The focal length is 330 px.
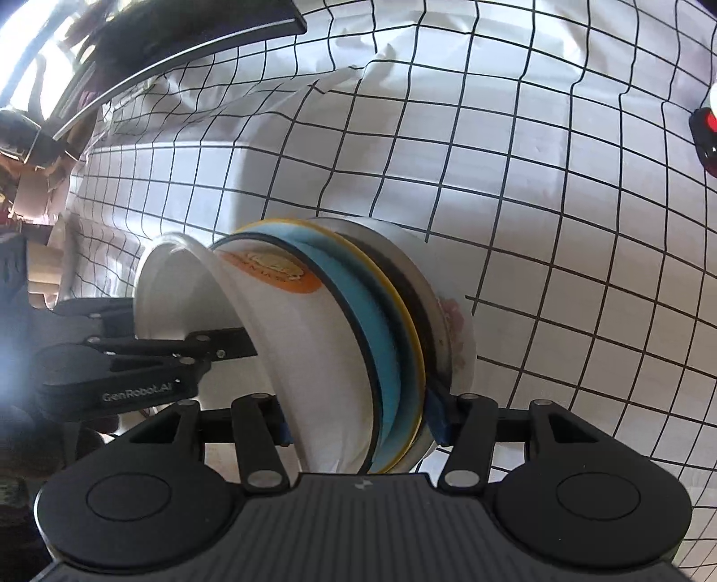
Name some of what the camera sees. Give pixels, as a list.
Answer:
- orange-marked bowl (287,287)

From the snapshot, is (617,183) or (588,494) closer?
(588,494)

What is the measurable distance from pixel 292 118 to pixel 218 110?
10.2cm

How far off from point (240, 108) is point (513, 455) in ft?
1.249

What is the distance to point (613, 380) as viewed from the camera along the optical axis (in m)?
0.188

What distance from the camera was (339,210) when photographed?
264 millimetres

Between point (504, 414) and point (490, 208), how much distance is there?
0.182m

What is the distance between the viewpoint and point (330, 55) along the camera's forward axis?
0.849 feet

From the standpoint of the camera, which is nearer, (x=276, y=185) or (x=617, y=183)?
(x=617, y=183)

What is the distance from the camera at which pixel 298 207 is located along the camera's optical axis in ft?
0.891

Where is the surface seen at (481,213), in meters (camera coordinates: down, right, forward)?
(-0.066, 0.085, 0.228)

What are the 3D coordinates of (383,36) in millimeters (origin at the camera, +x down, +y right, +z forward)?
(-238, 17, 227)

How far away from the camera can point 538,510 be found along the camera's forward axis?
0.045 meters

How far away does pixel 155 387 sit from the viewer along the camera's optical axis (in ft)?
0.385

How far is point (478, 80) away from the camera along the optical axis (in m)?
0.225

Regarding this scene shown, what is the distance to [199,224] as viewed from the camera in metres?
0.276

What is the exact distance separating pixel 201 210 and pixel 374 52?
21.4 centimetres
